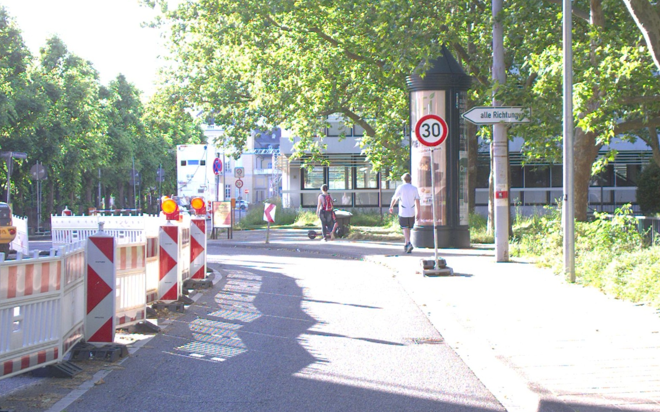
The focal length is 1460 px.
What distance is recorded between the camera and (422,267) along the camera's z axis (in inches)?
1134

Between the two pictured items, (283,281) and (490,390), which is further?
(283,281)

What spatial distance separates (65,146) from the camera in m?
69.1

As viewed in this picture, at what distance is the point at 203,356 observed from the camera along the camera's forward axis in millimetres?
14506

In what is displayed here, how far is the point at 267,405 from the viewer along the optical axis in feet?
36.3

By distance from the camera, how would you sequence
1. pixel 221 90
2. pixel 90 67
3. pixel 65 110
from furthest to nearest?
pixel 90 67 > pixel 65 110 > pixel 221 90

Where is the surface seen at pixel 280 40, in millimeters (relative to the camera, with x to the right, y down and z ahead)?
(-1455, -4876, 43160)

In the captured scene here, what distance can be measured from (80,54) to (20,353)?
67.2 meters

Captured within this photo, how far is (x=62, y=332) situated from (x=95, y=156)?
64.1 metres

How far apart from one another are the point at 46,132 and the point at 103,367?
5244cm

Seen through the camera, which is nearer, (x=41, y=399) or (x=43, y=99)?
(x=41, y=399)

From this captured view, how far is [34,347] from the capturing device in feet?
38.7

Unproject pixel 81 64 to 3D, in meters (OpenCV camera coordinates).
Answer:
(-13.15, -7.48, 77.20)

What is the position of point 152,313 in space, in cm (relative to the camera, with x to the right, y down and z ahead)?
(-204, 123, 1677)

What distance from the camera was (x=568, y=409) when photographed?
1022 cm

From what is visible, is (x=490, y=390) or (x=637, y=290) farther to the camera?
(x=637, y=290)

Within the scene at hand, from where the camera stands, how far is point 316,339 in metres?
16.6

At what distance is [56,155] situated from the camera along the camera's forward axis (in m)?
69.0

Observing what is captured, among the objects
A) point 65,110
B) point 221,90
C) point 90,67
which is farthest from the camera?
point 90,67

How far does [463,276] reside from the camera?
25655 millimetres

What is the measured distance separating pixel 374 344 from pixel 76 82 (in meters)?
57.2

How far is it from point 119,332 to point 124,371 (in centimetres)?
98

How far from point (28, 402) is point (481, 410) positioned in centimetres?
340
